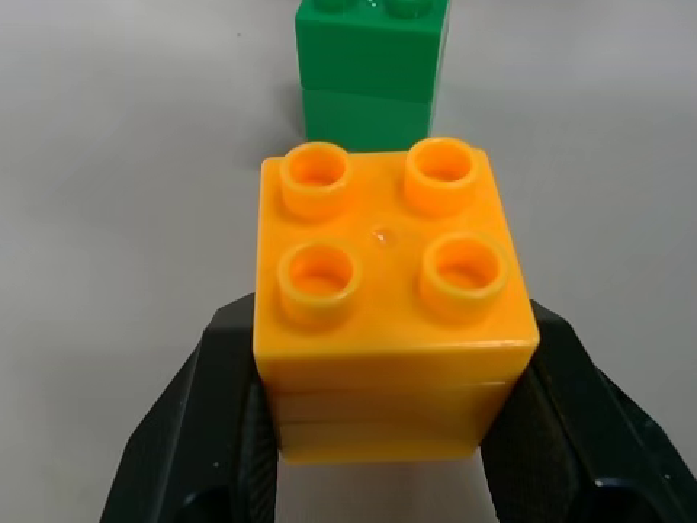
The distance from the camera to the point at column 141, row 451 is 6.0 centimetres.
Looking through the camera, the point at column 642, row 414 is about 6.5 centimetres away.
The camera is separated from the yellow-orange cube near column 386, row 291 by 7.0 centimetres.
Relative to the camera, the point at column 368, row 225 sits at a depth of 7.7 centimetres.
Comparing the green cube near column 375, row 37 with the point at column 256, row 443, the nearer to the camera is the point at column 256, row 443.
